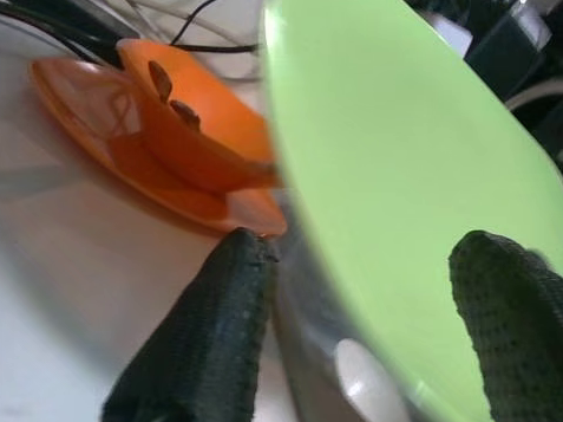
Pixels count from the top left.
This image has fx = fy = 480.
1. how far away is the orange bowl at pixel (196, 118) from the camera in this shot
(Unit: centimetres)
Close to 33.5 centimetres.
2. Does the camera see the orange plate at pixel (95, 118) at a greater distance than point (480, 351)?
Yes.
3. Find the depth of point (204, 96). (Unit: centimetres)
The camera is 47.9 centimetres from point (204, 96).
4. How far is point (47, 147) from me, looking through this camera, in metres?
Close to 0.310 metres.
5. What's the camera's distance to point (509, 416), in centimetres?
About 7.1 centimetres.
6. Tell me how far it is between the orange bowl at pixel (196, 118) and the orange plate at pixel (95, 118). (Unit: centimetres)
Roughly 8.7 centimetres in a straight line.
